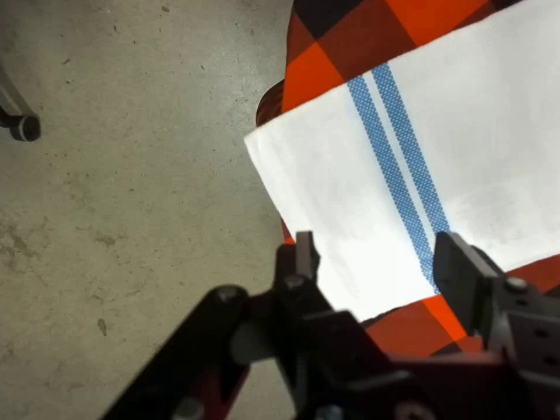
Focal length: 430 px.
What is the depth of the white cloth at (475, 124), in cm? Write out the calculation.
Physical size ≈ 14.3 cm
Edges: (444, 36), (524, 264)
Size in the image = √((524 − 444)² + (264 − 36)²) = 242 px
Depth = focal length × physical size ÷ size in the image = 430 × 14.3 ÷ 242 = 25.4 cm
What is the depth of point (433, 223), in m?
0.263
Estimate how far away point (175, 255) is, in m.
1.117
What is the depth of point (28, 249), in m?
1.163
